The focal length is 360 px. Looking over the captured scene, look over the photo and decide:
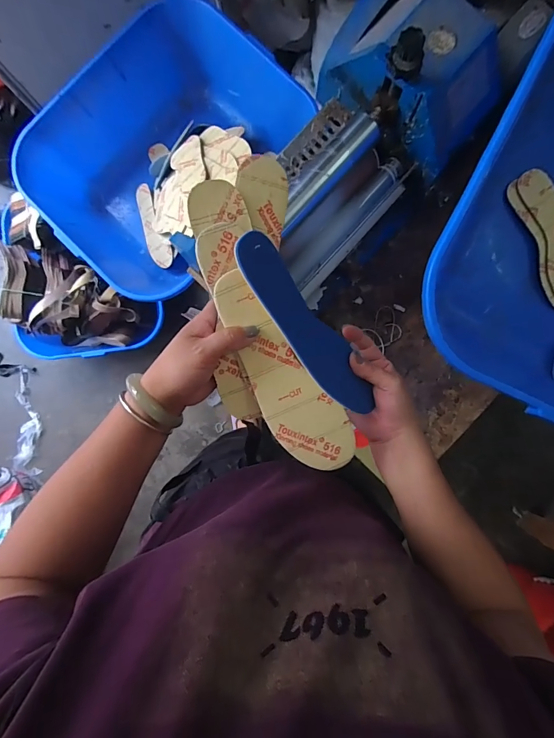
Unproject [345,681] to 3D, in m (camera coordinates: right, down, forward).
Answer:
(0.034, 0.153, 0.177)

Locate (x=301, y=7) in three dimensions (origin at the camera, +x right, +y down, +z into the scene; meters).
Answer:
(0.072, -1.054, 1.052)

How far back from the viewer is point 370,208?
1.923 ft

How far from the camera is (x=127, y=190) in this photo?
1.004m

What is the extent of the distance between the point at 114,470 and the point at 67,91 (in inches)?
35.94

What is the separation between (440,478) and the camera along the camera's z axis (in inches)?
15.62

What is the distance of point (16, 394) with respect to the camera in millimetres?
1405

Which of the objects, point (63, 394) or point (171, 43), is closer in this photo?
point (171, 43)

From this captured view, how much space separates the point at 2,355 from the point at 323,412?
1506 millimetres

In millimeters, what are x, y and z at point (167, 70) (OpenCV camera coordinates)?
(-270, -737, 890)

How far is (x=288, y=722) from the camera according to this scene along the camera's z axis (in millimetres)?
160

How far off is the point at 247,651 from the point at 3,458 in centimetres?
162.1

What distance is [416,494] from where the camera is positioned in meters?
0.402

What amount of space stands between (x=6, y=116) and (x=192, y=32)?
75.5 centimetres

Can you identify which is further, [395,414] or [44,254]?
[44,254]

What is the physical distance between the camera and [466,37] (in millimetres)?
477

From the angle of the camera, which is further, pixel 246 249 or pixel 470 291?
pixel 470 291

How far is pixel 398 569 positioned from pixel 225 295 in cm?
25.9

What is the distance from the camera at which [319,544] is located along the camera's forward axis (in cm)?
25.2

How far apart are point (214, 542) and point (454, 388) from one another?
0.589 m

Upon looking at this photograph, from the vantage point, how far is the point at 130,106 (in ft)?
2.955

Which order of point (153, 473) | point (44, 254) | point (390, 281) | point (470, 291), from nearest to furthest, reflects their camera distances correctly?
point (470, 291), point (390, 281), point (44, 254), point (153, 473)

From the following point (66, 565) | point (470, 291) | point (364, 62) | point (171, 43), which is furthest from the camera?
point (171, 43)
